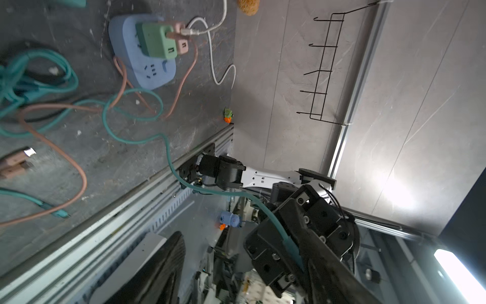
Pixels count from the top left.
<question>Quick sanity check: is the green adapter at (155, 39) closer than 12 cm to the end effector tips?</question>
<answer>no</answer>
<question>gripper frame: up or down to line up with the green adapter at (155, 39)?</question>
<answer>up</answer>
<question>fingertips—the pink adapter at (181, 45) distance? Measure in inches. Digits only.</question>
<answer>11.1</answer>
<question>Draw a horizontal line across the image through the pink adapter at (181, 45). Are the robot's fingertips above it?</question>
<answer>no</answer>
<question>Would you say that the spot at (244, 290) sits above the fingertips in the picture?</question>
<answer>no</answer>
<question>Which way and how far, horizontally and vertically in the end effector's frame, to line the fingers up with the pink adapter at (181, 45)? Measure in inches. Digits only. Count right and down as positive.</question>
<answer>(-3.8, -3.9)</answer>
